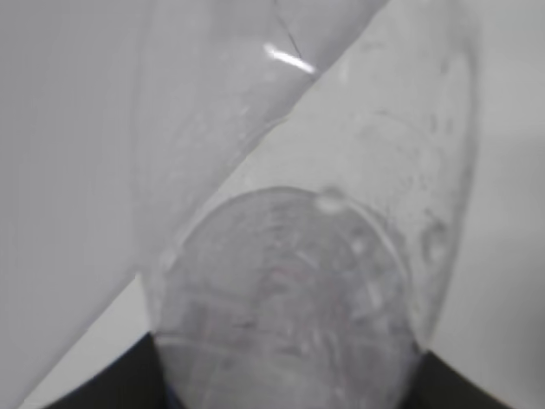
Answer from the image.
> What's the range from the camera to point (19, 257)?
28.6 centimetres, roughly.
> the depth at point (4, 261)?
Estimated at 28.2 centimetres.
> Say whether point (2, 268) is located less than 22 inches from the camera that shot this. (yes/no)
Yes
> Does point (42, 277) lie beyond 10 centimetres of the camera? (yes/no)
Yes
